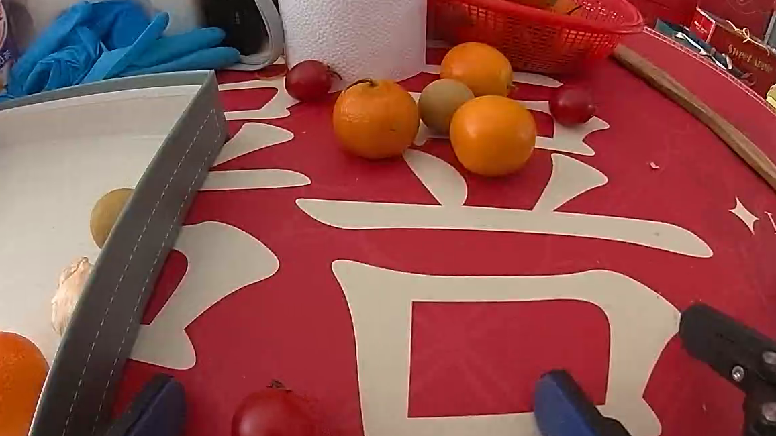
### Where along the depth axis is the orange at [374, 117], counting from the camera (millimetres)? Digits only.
136

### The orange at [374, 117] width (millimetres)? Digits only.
31

